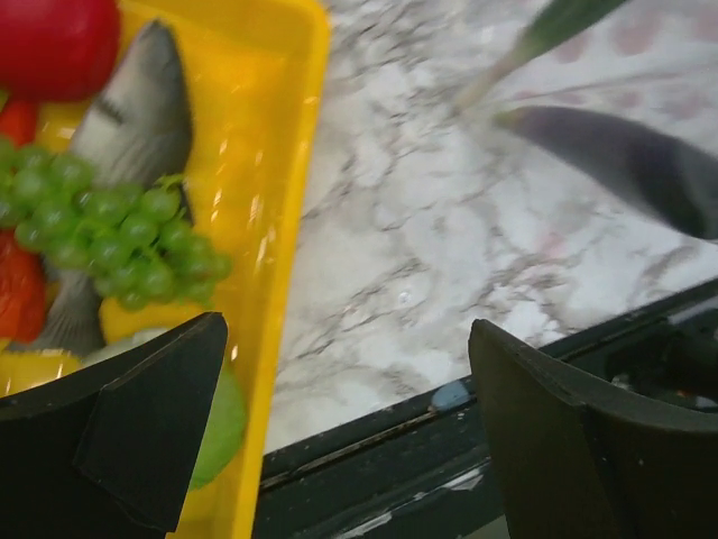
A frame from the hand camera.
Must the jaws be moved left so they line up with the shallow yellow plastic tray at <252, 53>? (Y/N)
Y
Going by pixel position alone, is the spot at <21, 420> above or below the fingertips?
below
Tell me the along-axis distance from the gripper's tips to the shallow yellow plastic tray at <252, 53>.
0.231 m
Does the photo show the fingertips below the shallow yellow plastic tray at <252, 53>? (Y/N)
Y
